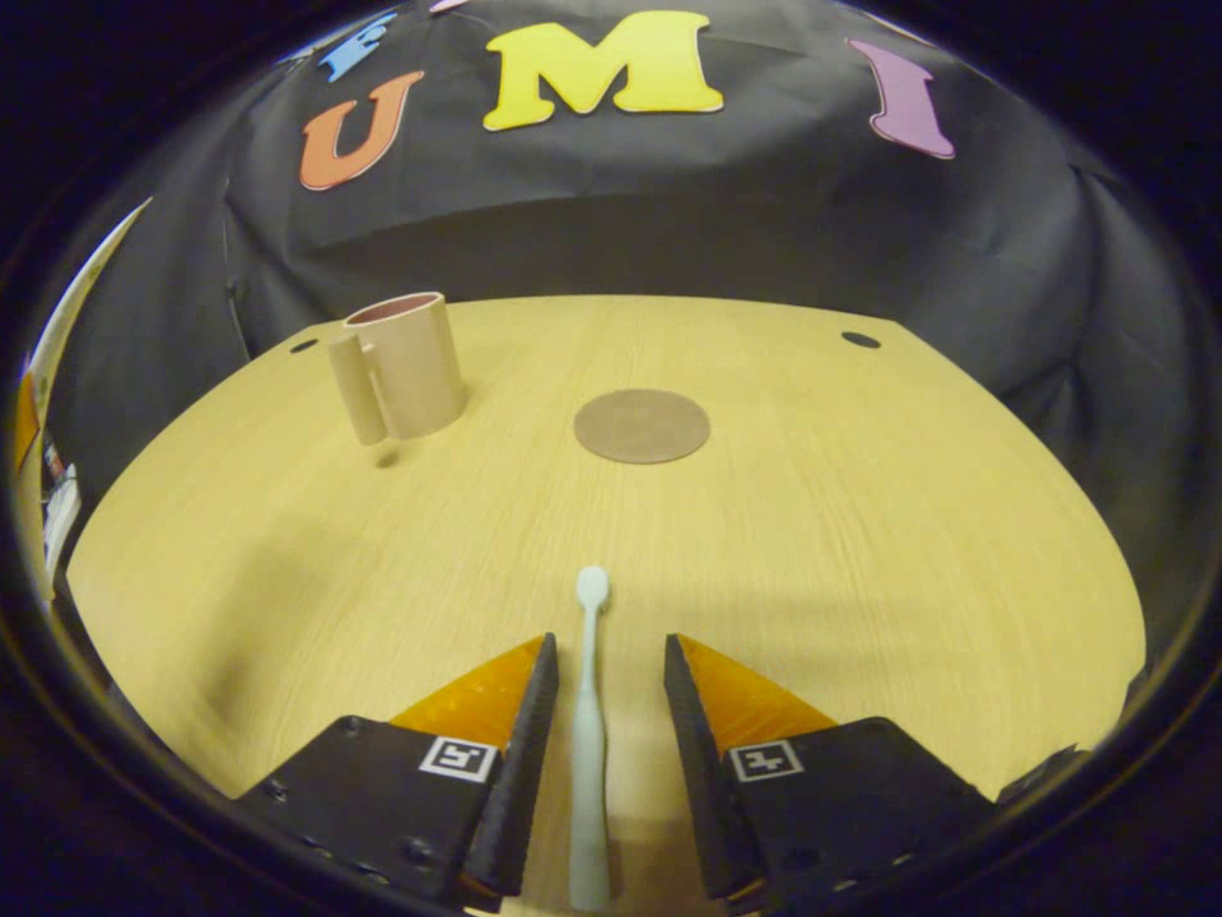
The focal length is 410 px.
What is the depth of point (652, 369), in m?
0.37
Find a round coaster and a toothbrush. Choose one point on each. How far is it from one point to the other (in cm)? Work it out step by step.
Round coaster: at (639, 424), depth ≈ 28.9 cm
Toothbrush: at (588, 717), depth ≈ 12.4 cm
Difference in the image plane ≈ 14.3 cm
Depth difference = 28.9 − 12.4 = 16.5 cm
Distance = √(difference in the image plane² + depth difference²) = √(14.3² + 16.5²) = 21.8 cm
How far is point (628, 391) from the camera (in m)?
0.33
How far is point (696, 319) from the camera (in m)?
0.50
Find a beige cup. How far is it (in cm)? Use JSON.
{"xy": [395, 367], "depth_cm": 24.2}
